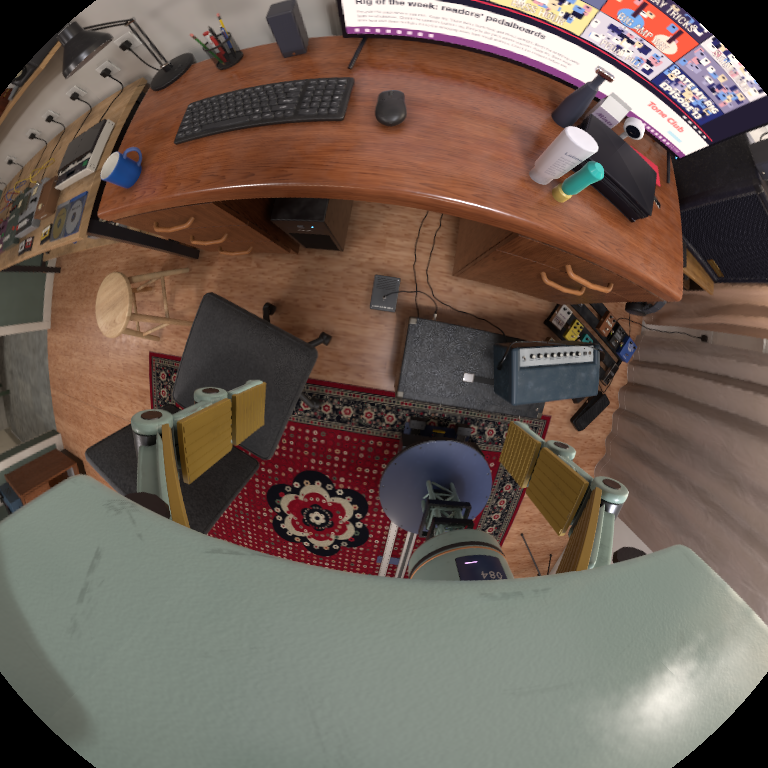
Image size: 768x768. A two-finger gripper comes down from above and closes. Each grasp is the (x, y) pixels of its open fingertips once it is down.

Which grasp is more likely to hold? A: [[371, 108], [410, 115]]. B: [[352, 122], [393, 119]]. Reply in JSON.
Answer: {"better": "A", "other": "finger_hits_object"}

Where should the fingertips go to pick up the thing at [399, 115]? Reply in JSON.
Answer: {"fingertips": [[371, 111], [410, 111]]}

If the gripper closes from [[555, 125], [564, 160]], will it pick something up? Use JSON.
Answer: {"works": true}

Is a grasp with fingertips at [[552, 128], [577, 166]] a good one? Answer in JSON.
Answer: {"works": true}

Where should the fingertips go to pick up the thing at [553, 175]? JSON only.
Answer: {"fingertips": [[553, 129], [591, 165]]}

